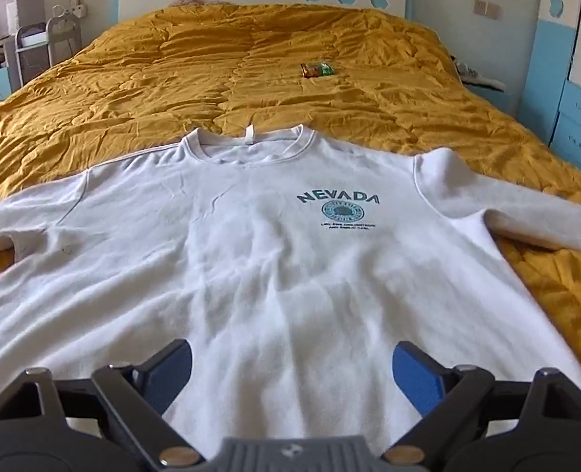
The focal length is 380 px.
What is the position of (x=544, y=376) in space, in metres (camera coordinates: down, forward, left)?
(0.035, 0.078, -0.066)

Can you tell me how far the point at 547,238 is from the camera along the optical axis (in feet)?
1.199

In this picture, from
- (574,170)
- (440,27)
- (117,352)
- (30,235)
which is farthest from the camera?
(440,27)

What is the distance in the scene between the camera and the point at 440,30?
1.799m

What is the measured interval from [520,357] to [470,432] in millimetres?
201

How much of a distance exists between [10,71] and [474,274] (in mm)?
2126

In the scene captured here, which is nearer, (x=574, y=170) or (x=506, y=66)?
(x=574, y=170)

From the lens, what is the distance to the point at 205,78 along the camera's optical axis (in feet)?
3.533

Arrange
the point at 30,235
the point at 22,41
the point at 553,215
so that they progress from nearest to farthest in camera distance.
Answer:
1. the point at 30,235
2. the point at 553,215
3. the point at 22,41

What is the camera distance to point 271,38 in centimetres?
147.1

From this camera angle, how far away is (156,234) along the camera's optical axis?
0.381m

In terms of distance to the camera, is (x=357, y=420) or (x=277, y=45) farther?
(x=277, y=45)

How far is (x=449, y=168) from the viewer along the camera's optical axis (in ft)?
1.605

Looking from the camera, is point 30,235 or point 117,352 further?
point 30,235

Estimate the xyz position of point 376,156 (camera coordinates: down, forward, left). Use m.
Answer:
(-0.120, 0.558, -0.129)

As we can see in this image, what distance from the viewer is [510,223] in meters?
0.367

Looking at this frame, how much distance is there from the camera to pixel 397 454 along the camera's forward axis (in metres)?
0.055

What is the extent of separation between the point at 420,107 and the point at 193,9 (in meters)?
1.179

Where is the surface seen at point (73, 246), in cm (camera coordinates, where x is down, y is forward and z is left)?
(0.8, 35.1, 22.4)

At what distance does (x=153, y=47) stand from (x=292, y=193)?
1.280 meters

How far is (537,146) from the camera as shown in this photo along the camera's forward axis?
729mm

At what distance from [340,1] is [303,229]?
177.2 centimetres

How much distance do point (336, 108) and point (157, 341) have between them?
64.2cm
